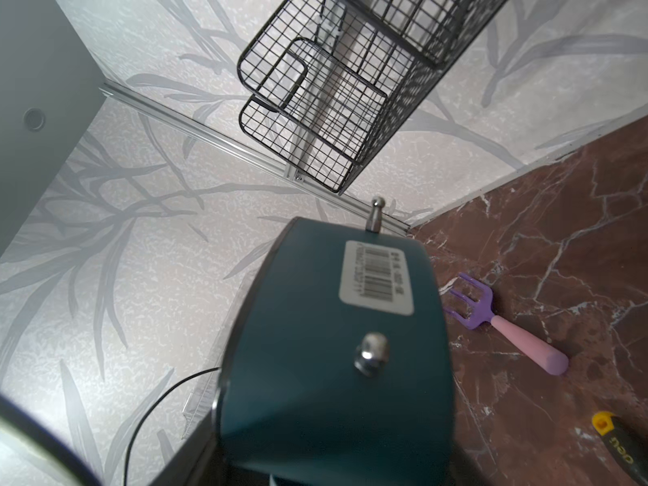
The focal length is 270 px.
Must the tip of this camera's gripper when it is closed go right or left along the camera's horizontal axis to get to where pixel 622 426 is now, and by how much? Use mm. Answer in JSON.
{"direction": "right", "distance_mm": 256}

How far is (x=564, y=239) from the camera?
367 millimetres

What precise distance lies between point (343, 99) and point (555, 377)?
1.606ft

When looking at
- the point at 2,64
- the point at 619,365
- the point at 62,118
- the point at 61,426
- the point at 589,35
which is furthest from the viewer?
the point at 62,118

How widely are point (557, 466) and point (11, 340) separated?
1.008 metres

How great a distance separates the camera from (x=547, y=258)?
1.245 ft

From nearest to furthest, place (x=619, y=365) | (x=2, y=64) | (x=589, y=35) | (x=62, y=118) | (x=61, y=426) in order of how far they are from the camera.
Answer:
(x=619, y=365) < (x=589, y=35) < (x=2, y=64) < (x=61, y=426) < (x=62, y=118)

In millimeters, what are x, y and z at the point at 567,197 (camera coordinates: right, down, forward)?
(336, -59, 387)

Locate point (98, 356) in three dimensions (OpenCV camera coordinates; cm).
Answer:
(-54.3, 25.4, 63.9)

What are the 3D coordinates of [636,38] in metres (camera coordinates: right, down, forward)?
(0.341, -0.208, 0.309)

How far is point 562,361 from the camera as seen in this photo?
0.998 ft

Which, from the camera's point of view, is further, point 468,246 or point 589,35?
point 468,246

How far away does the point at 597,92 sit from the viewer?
0.366m

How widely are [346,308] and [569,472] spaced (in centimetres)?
36.9

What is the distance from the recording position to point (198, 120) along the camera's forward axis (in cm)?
75.7

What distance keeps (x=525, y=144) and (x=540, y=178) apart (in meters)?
0.067

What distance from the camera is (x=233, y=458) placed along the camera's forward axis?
0.204 feet

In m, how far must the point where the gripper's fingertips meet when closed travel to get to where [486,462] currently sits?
0.390

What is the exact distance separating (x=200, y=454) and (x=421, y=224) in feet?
2.487

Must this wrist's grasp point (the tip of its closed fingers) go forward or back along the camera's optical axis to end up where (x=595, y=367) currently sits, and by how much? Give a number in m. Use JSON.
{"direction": "forward", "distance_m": 0.191}

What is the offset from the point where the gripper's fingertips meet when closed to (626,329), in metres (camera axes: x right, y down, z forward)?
(0.298, 0.028, 0.180)

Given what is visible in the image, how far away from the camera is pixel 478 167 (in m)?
0.555

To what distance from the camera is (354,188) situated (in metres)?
0.795

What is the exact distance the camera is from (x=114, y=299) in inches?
26.28

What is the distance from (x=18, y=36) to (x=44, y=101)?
120 millimetres

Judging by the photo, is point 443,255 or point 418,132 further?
point 443,255

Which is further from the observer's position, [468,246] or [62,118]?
[62,118]
